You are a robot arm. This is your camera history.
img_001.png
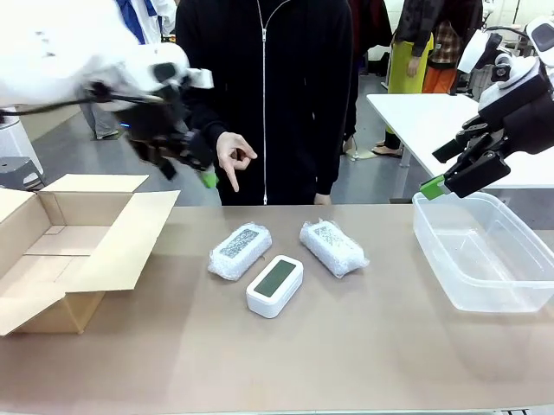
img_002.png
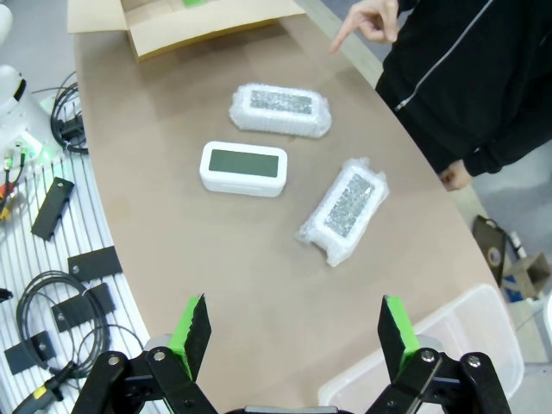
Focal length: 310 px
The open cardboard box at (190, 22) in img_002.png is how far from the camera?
505 millimetres
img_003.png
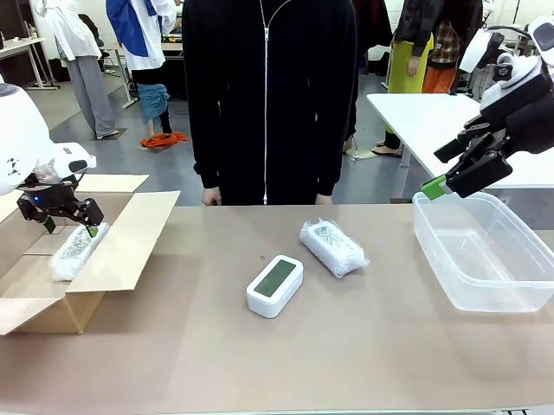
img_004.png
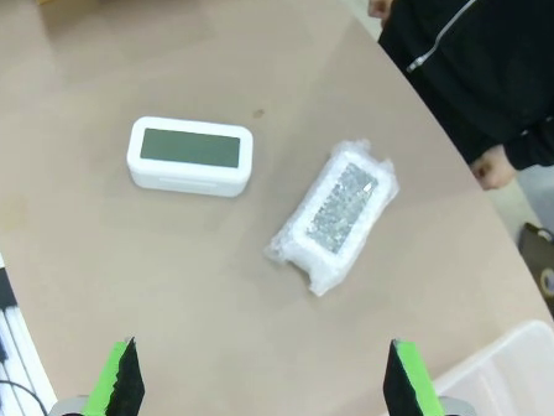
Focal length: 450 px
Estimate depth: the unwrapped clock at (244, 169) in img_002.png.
482 millimetres
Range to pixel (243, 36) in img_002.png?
656 millimetres
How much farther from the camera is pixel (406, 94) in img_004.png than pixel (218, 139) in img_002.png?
85 millimetres
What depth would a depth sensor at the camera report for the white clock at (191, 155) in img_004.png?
478 millimetres
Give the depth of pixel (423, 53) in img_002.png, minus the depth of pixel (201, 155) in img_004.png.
83 millimetres
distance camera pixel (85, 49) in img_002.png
605 millimetres
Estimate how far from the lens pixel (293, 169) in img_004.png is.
548 millimetres
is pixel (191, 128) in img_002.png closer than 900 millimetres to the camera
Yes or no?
yes
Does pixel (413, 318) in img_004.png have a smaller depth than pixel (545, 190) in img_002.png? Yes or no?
yes
